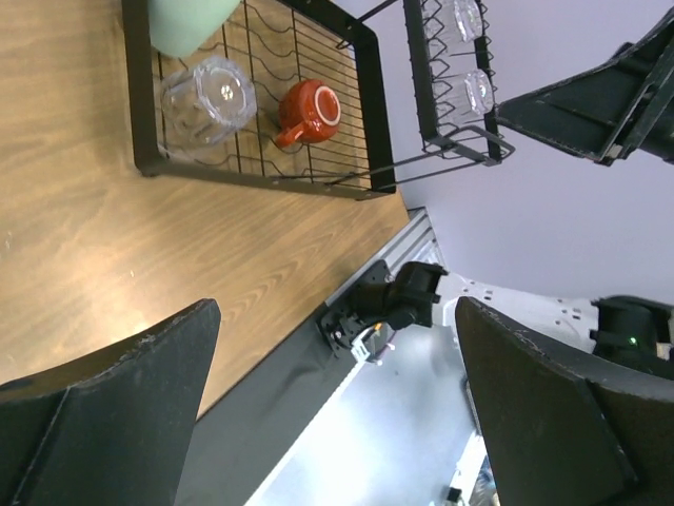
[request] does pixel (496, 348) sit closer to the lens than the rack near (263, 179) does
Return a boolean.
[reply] True
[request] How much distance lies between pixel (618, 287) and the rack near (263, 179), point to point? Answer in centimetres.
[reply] About 67.1 centimetres apart.
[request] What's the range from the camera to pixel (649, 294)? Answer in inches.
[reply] I'd say 28.4 inches.
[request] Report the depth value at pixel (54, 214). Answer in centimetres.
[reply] Around 36.2 centimetres.
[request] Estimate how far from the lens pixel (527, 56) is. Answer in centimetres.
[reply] I'd say 65.2 centimetres.
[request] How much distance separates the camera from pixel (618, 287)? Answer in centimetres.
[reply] That's 74.6 centimetres.
